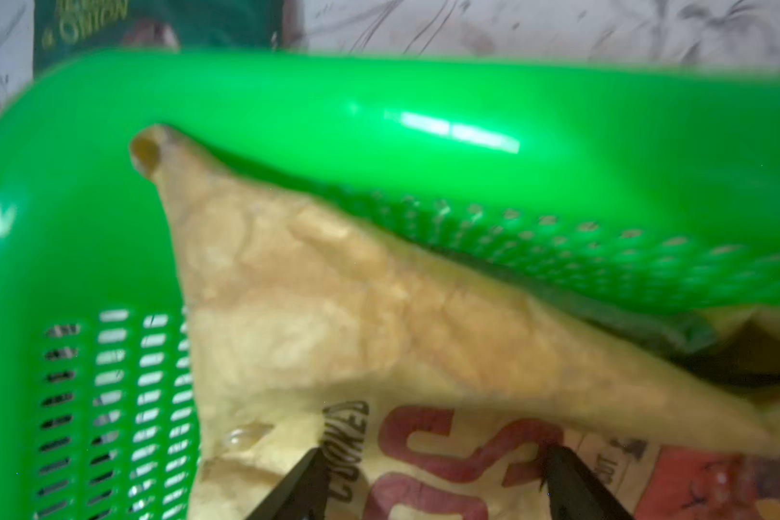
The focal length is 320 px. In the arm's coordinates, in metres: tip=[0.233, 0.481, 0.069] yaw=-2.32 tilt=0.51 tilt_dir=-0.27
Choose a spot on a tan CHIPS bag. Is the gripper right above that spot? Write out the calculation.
Tan CHIPS bag: at (435, 500)
Going straight down, the gripper lands at: (440, 468)
Gap right in the image ≈ 0.003 m
Gap up in the image ≈ 0.000 m
Image right, in the arm's axes = (cos(yaw), sin(yaw)) = (cos(-2.32), sin(-2.32)) = (-0.681, -0.732)
Image up, in the arm's axes = (-sin(yaw), cos(yaw)) = (0.732, -0.681)
Move = gap right × image right + gap up × image up = 0.003 × (-0.681, -0.732) + 0.000 × (0.732, -0.681) = (-0.002, -0.002) m
New position = tip + move = (0.233, 0.481) + (-0.002, -0.002) = (0.231, 0.479) m
Length of the move = √((-0.002)² + (-0.002)²) = 0.003 m
Lined up (within 0.02 m)? 0.003 < 0.02, so yes
